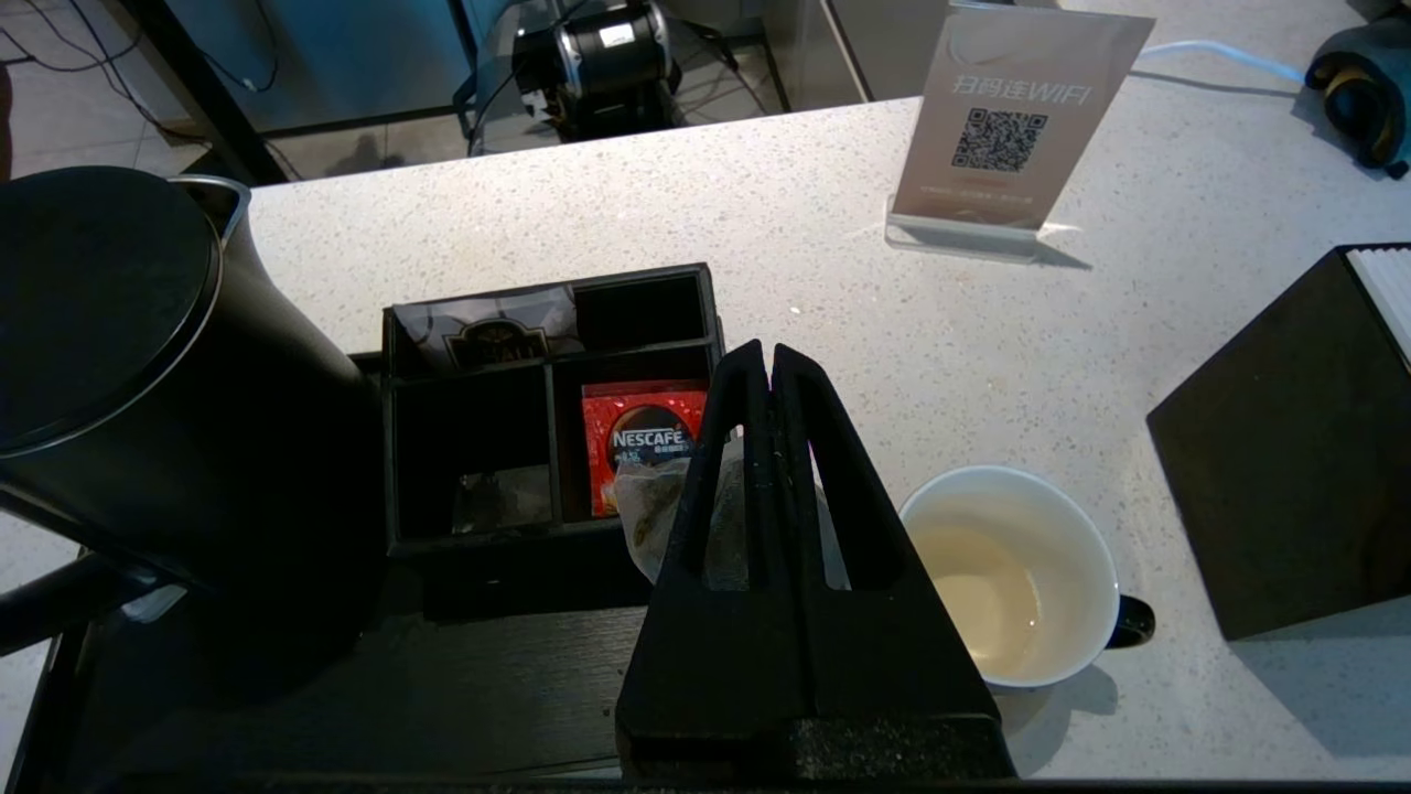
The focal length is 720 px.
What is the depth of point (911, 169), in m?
0.450
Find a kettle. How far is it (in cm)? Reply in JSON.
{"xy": [132, 365], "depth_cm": 24.2}
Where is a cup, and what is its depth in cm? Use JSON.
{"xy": [1009, 572], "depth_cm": 33.7}
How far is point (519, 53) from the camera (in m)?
1.416
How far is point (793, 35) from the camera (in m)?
1.483
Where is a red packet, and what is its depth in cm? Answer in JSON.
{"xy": [645, 440], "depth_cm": 36.1}
